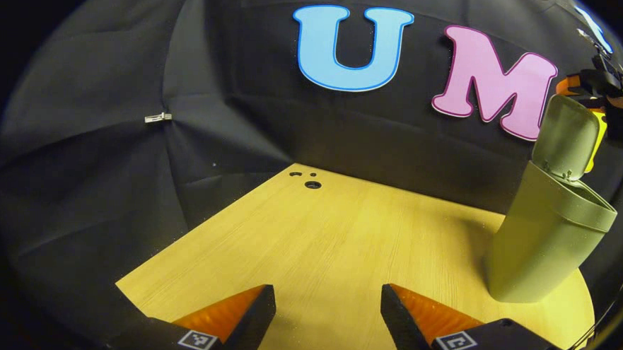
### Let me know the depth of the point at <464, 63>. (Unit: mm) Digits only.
424

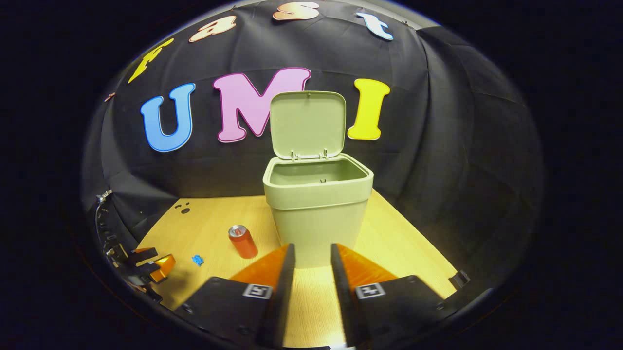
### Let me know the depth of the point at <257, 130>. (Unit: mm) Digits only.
502

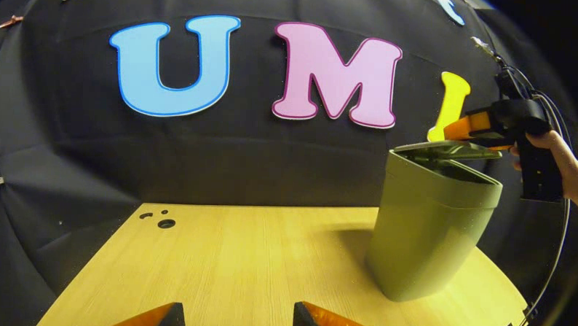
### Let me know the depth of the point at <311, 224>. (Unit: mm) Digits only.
681

